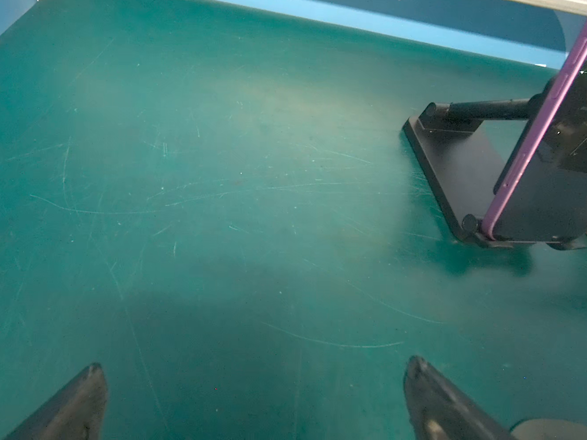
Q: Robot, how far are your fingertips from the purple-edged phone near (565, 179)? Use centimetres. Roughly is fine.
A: 19
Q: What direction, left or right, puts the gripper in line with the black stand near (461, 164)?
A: right
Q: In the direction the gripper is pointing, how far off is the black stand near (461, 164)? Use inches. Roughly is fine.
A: 6
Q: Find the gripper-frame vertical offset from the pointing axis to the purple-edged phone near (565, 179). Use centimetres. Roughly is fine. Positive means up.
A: 3
